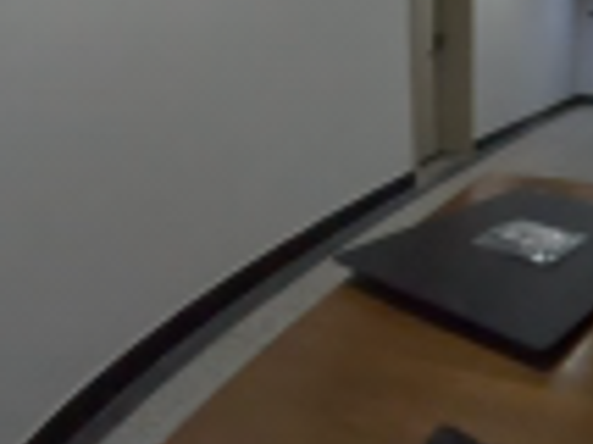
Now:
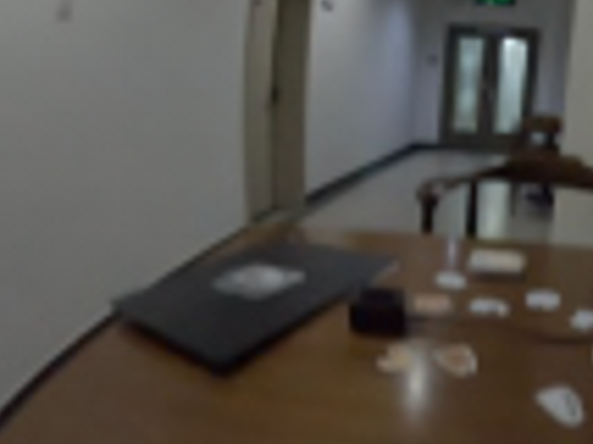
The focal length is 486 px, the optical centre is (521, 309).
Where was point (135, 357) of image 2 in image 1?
[396, 333]
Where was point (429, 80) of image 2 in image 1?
[591, 34]
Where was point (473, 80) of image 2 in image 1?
out of view
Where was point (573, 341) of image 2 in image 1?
out of view
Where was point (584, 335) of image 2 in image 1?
out of view
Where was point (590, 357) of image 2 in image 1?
out of view
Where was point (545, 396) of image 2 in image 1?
out of view
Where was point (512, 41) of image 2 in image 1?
out of view
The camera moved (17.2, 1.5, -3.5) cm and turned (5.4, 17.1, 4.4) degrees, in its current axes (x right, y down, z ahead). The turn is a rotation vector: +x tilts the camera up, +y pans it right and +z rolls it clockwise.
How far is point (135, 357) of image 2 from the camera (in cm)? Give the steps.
Match in image 1: (396, 333)
Lens distortion: too large to triangulate
Depth by eye ≈ 34.6 cm
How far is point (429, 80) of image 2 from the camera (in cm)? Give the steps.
Match in image 1: (591, 34)
Lens distortion: too large to triangulate
Depth by eye ≈ 628.9 cm
